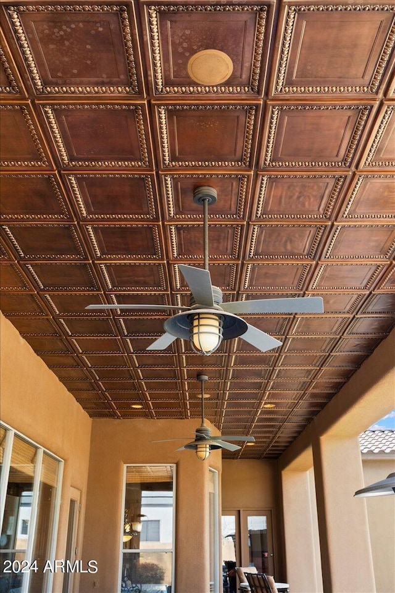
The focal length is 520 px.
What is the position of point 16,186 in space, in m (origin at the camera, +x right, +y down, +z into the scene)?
(-1.04, -0.63, 3.01)

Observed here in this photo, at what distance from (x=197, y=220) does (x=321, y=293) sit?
1424mm

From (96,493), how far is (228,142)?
257 inches

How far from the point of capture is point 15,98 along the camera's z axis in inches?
94.3

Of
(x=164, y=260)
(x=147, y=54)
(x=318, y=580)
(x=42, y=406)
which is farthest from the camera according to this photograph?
(x=318, y=580)

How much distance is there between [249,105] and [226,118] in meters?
0.13

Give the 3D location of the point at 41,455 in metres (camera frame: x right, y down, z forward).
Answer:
(-1.73, 1.76, 5.80)

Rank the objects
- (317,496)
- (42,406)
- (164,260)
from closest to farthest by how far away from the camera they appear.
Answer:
1. (164,260)
2. (42,406)
3. (317,496)

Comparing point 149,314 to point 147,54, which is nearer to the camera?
point 147,54

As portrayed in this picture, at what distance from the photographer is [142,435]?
320 inches

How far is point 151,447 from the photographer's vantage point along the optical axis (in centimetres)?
806

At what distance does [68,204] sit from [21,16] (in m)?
1.27

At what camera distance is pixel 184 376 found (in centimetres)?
612

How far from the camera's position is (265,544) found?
11.6 m

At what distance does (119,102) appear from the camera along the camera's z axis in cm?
241

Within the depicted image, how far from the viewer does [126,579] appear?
738cm

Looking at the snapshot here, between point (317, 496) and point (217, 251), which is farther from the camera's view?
point (317, 496)

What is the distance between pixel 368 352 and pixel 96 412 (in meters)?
4.24

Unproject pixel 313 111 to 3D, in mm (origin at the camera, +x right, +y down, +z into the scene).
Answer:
(545, -870, 2469)

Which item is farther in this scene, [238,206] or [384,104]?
[238,206]

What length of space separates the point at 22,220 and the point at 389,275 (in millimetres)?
2639

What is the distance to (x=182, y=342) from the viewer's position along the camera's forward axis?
5176mm

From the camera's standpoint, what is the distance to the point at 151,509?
25.5 feet
